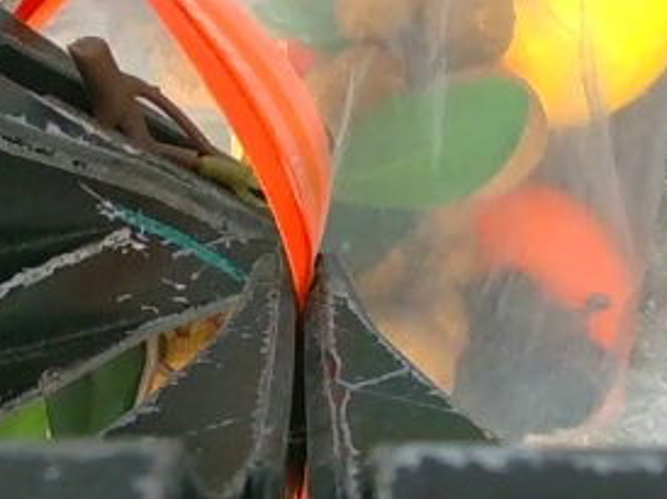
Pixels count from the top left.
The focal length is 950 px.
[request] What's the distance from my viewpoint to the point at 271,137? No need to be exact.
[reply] About 13 centimetres.
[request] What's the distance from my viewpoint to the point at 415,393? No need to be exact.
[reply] About 9 centimetres.
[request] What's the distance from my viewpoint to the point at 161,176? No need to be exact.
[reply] About 14 centimetres.
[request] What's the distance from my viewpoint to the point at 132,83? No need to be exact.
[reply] About 15 centimetres.
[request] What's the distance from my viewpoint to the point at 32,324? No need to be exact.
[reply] About 15 centimetres.
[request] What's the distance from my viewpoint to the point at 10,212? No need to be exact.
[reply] About 13 centimetres.
